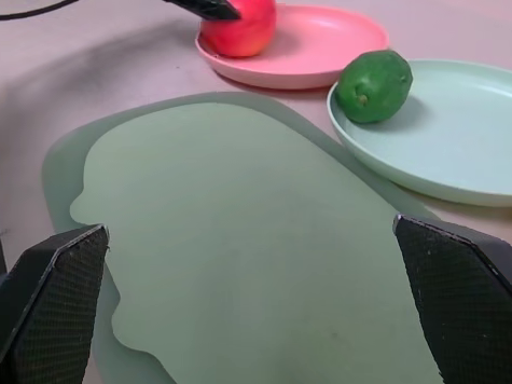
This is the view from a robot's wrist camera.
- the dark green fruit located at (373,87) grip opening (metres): 0.06
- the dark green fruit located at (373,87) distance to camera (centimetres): 32
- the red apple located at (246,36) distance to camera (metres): 0.41
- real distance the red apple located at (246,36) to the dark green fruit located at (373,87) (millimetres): 149
